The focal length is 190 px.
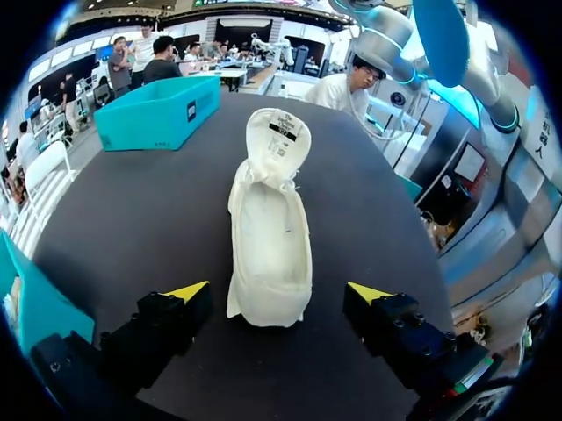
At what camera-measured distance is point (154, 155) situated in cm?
36.8

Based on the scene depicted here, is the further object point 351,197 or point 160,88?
point 160,88

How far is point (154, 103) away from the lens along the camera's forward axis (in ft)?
0.94

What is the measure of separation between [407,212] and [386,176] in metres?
0.14

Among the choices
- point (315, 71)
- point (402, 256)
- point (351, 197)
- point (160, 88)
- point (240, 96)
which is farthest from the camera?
point (315, 71)

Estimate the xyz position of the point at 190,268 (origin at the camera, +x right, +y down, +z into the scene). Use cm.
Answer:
(-12.0, 7.4, 22.6)

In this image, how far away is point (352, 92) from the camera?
1.11 meters

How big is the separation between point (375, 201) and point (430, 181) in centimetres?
180.2

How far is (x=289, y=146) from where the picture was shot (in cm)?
19.9

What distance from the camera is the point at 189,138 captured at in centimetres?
43.7

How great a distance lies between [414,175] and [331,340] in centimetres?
204.1

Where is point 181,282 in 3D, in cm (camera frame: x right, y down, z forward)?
(-12.9, 9.0, 21.0)

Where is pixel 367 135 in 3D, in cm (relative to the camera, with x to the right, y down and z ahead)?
(38.6, -34.7, 69.3)

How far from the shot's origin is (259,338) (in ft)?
0.61

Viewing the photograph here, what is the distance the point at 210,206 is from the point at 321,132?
0.49m

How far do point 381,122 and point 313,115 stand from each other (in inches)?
148.25

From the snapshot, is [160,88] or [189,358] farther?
[160,88]

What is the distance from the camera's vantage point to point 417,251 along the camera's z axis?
0.32 meters

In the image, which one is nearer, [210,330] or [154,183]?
[210,330]

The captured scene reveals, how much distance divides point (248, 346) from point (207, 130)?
0.54 meters

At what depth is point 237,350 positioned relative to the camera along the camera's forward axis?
0.561ft

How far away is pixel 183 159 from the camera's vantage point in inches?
14.72

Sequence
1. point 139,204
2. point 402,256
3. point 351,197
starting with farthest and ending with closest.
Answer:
point 351,197, point 402,256, point 139,204
